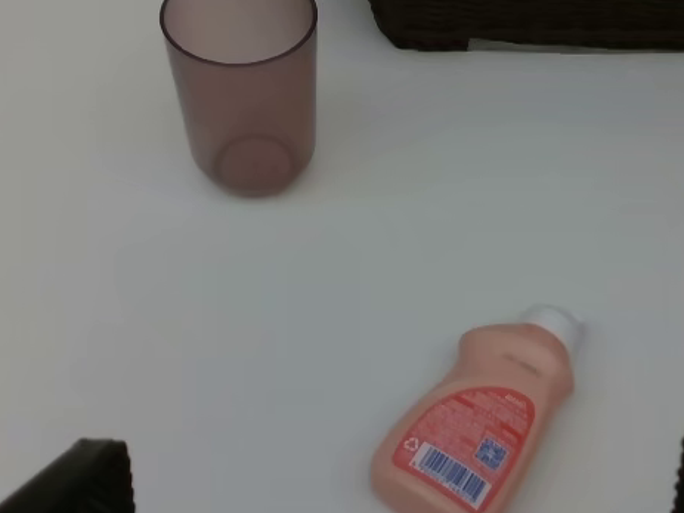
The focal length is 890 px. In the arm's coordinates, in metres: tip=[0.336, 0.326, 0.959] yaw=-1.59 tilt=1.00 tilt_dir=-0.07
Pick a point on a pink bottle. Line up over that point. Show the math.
Pink bottle: at (479, 429)
Going straight down, the gripper lands: below the image
Gap right in the image ≈ 0.055 m
Gap up in the image ≈ 0.098 m
Image right, in the arm's axes = (cos(yaw), sin(yaw)) = (cos(-1.59), sin(-1.59)) = (-0.019, -1.000)
Image up, in the arm's axes = (-sin(yaw), cos(yaw)) = (1.000, -0.019)
Move = gap right × image right + gap up × image up = 0.055 × (-0.019, -1.000) + 0.098 × (1.000, -0.019) = (0.097, -0.057) m
Target = tip + move = (0.336, 0.326) + (0.097, -0.057) = (0.433, 0.269) m
Length of the move = √(0.097² + (-0.057)²) = 0.113 m
Lined up to begin with (within 0.02 m)? 0.113 ≥ 0.02, so no
